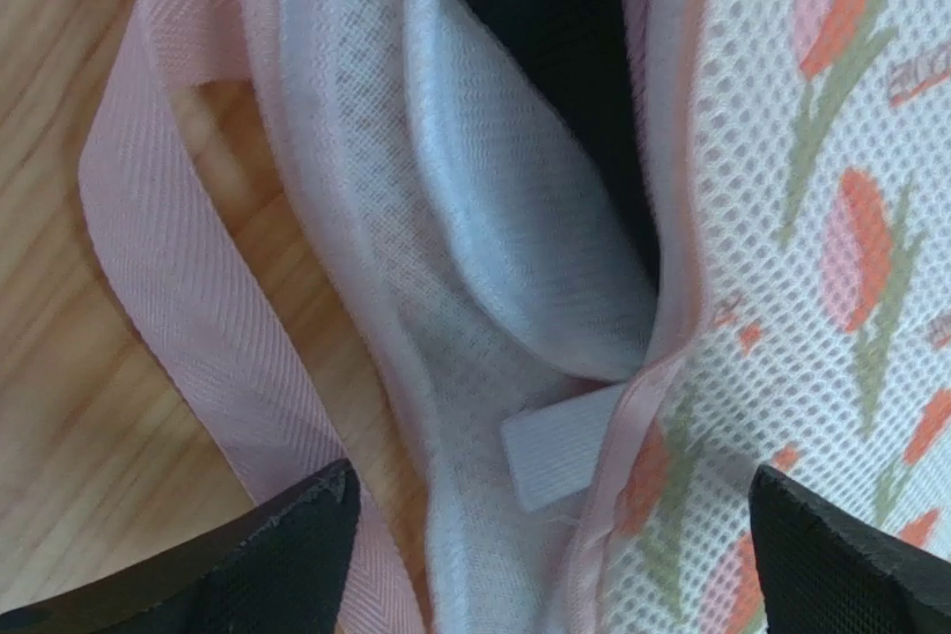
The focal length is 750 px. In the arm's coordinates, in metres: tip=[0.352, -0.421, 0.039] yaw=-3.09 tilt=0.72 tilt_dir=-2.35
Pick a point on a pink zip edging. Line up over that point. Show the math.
Pink zip edging: pixel (656, 396)
Going straight down, the gripper lands at: (551, 481)
Error right in the picture ≈ 0.009 m
Error up in the picture ≈ 0.024 m
Picture right, in the arm's axes = (cos(yaw), sin(yaw)) = (cos(-3.09), sin(-3.09)) = (-0.999, -0.052)
Picture up, in the arm's axes = (-sin(yaw), cos(yaw)) = (0.052, -0.999)
Move = error right · picture right + error up · picture up = 0.009 · (-0.999, -0.052) + 0.024 · (0.052, -0.999) = (-0.008, -0.024) m
New position = tip + move = (0.352, -0.421) + (-0.008, -0.024) = (0.344, -0.445) m
Distance to move = √((-0.008)² + (-0.024)²) = 0.025 m
Lined up before the move (within 0.02 m)? 0.025 ≥ 0.02, so no
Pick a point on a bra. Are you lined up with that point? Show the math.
Bra: pixel (509, 222)
Going straight down, the gripper lands at: (551, 481)
Error right in the picture ≈ -0.005 m
Error up in the picture ≈ 0.050 m
Picture right, in the arm's axes = (cos(yaw), sin(yaw)) = (cos(-3.09), sin(-3.09)) = (-0.999, -0.052)
Picture up, in the arm's axes = (-sin(yaw), cos(yaw)) = (0.052, -0.999)
Move = error right · picture right + error up · picture up = -0.005 · (-0.999, -0.052) + 0.050 · (0.052, -0.999) = (0.008, -0.050) m
New position = tip + move = (0.352, -0.421) + (0.008, -0.050) = (0.360, -0.471) m
Distance to move = √(0.008² + (-0.050)²) = 0.051 m
Lined up (within 0.02 m)? 0.051 ≥ 0.02, so no
